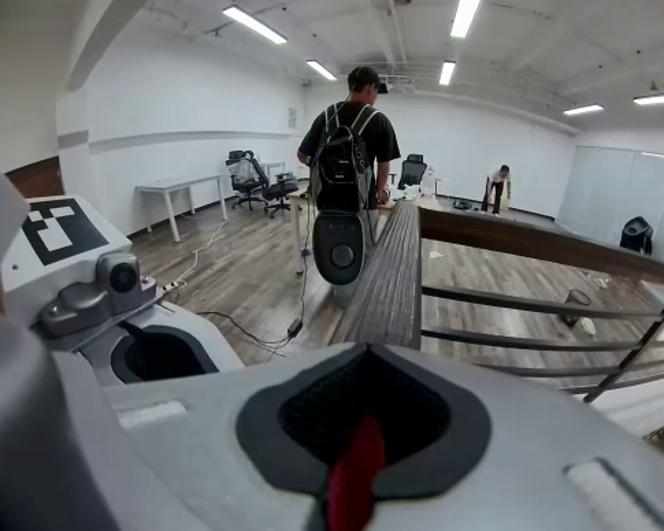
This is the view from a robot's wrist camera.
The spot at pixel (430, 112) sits 389 centimeters from the camera.
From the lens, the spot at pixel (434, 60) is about 281 centimeters away.
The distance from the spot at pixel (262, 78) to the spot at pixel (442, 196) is 508 centimeters.
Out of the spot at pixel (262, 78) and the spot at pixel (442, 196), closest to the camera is the spot at pixel (262, 78).
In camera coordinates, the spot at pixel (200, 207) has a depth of 349 centimeters.
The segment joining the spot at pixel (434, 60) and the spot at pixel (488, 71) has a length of 126 centimeters.
